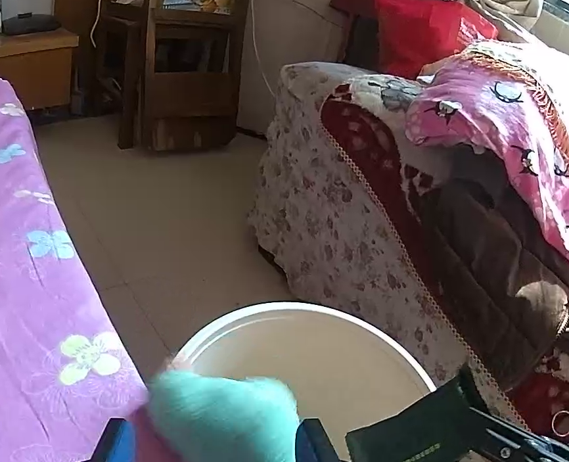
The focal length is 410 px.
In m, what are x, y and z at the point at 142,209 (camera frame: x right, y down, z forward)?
(-0.384, -0.067, 1.068)

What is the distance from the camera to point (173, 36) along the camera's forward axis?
1.209m

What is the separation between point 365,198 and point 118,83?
117.9 cm

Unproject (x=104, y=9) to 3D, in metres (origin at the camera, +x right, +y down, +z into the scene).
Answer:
(-0.614, -0.889, 1.268)

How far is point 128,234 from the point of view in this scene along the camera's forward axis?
0.965 metres

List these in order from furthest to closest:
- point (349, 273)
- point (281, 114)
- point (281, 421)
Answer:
point (281, 114)
point (349, 273)
point (281, 421)

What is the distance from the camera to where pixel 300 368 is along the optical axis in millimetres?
416

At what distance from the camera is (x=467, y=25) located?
0.775m

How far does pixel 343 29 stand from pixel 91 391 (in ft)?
5.119

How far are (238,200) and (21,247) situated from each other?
0.997 metres

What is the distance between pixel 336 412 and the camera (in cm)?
43.0

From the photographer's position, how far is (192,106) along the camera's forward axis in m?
1.309

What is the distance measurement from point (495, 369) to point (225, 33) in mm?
1323

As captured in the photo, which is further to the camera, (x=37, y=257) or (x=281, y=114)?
(x=281, y=114)

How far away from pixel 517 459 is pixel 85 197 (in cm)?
115.1

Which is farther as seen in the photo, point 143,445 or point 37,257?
point 37,257

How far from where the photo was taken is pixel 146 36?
1105 mm

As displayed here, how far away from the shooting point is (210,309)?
83.9cm

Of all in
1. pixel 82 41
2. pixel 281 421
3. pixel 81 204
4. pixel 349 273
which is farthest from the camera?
pixel 82 41

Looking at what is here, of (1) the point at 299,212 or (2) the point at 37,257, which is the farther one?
(1) the point at 299,212

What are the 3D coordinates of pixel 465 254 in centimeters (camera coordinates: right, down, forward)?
(24.4, 1.9, 50.6)

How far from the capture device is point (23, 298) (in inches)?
7.92

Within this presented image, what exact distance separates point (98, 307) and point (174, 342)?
563mm
